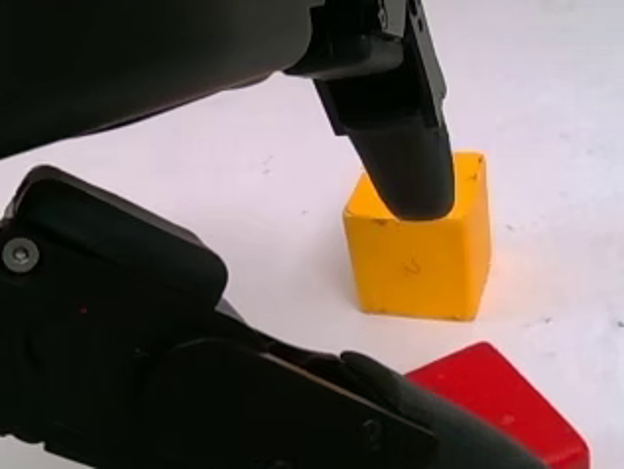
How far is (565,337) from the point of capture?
0.279m

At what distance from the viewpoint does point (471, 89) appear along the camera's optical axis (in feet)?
1.372

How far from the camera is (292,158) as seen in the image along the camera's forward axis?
1.324 feet

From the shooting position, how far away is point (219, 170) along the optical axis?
0.410m

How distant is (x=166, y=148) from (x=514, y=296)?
0.224 m

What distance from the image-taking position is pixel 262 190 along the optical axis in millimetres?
387

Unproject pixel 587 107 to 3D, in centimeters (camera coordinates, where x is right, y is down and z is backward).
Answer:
(13.3, -6.2, -38.6)

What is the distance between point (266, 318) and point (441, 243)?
8.5cm

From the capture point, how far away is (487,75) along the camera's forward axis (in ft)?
1.397

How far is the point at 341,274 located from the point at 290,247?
3.2 cm

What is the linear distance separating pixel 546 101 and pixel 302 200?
133 millimetres

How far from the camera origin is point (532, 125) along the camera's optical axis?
1.256 feet

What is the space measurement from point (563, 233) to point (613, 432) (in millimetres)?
100

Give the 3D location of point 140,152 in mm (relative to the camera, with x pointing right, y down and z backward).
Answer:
(-99, -47, -440)

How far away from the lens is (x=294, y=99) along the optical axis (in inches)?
17.75

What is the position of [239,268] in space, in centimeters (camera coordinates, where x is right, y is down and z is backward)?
(-3.3, 1.5, -34.2)

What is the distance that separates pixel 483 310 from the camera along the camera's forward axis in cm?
29.6
